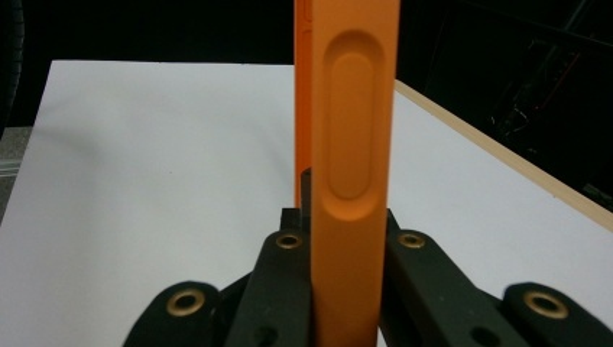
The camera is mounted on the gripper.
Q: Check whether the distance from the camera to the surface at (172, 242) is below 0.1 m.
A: no
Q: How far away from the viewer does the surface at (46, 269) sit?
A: 18.6 cm
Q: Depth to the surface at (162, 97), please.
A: 37.9 cm
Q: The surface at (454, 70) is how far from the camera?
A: 145.8 cm
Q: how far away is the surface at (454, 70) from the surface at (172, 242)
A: 156.1 cm
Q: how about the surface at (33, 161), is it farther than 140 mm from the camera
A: yes
